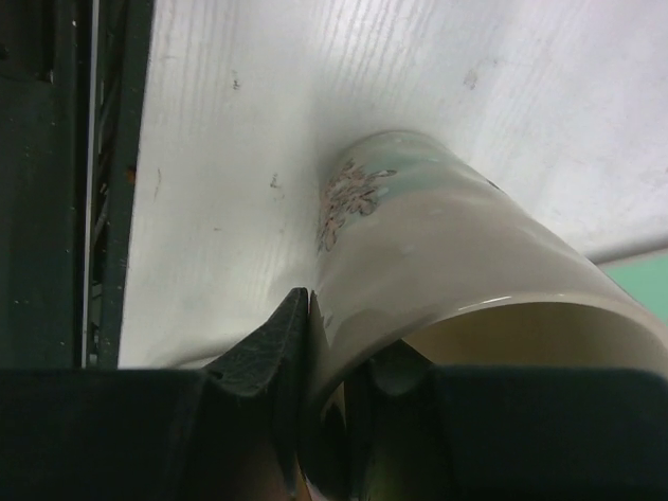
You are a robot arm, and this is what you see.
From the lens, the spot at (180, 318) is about 24.7cm away.
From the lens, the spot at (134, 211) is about 20.9cm away.
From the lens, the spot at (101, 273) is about 22.6cm away.
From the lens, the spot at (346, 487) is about 9.7cm away.
